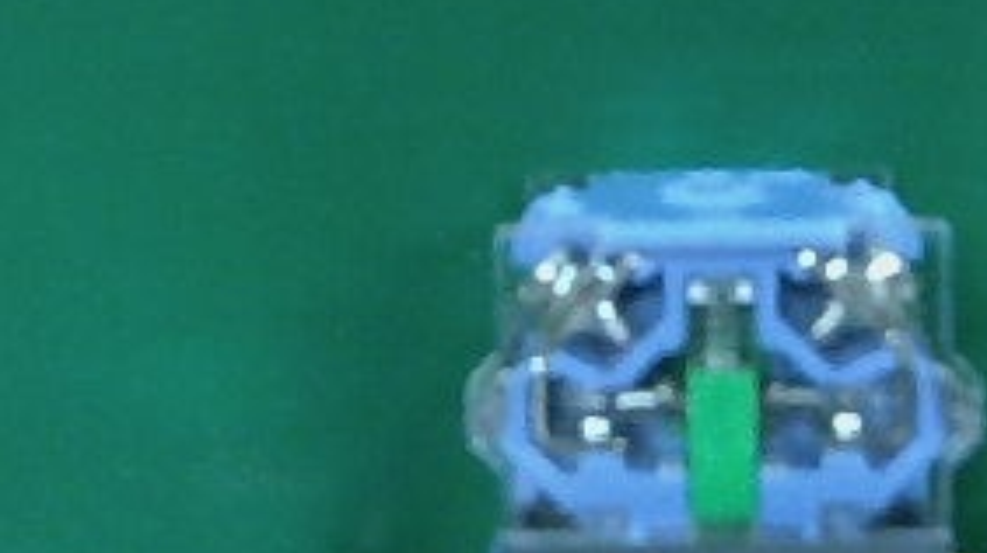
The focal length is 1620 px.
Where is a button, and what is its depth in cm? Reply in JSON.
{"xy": [722, 439], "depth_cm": 12.1}
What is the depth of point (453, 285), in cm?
13.8
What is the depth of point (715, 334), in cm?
12.4
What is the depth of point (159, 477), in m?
0.141
